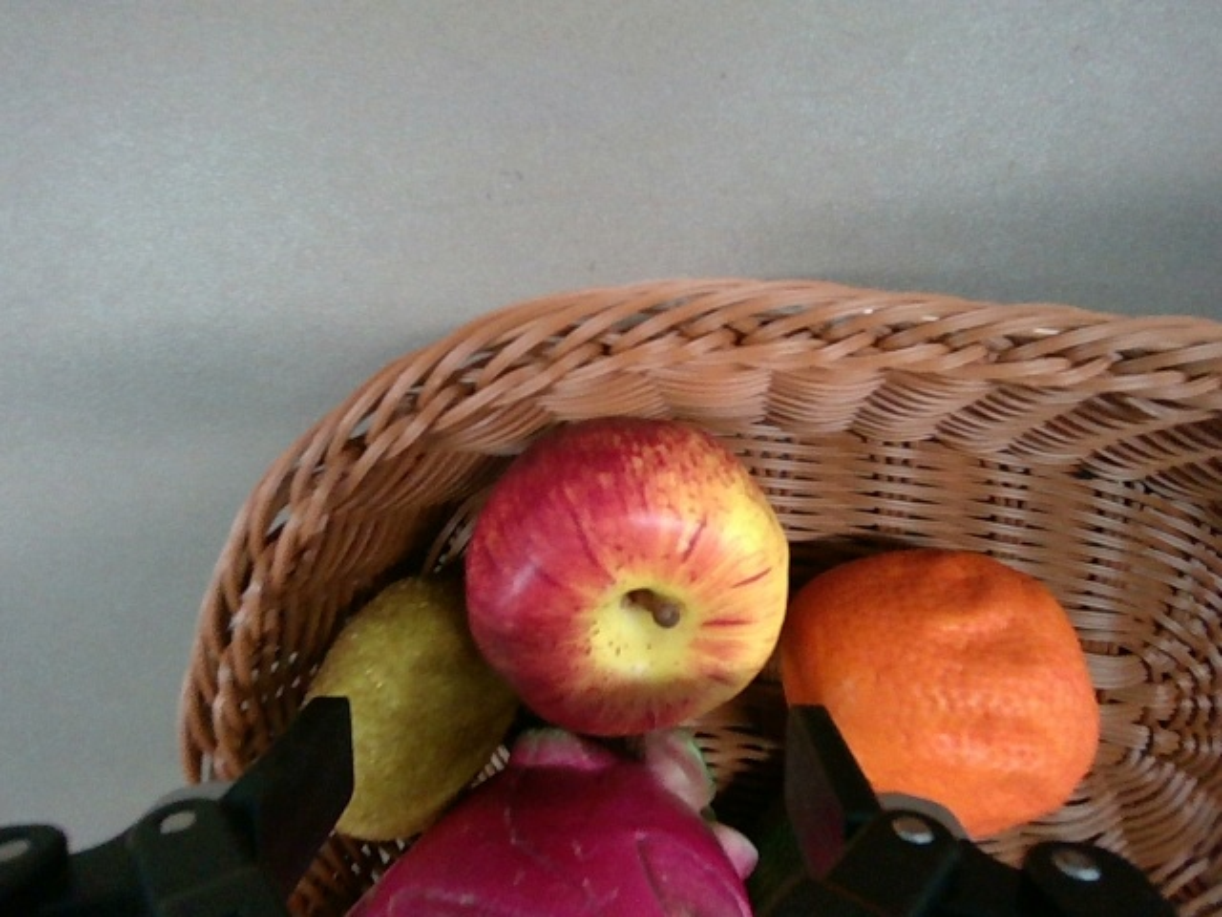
Operator: Does the apple at x=627, y=575 have a width larger than 3.2 cm?
Robot: yes
Operator: Is the apple at x=627, y=575 or the green pear at x=411, y=707 the nearer one?
Robot: the apple
Operator: the depth at the orange fruit at x=946, y=688?
Robot: 16.4 cm
Operator: Compute the depth of the magenta fruit at x=564, y=853 in camera coordinates.
Robot: 16.3 cm
